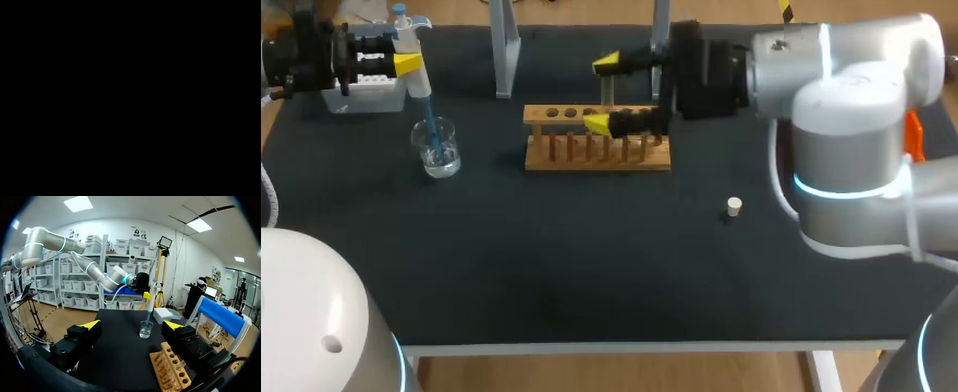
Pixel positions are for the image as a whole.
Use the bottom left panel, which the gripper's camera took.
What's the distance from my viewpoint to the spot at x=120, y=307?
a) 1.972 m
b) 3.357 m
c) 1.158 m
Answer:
a
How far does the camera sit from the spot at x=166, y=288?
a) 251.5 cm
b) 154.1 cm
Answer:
a
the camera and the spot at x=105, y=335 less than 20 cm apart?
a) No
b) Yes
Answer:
a
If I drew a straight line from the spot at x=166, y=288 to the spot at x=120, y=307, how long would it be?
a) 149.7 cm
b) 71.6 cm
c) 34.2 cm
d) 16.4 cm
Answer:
a
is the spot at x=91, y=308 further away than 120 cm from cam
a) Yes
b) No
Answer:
a
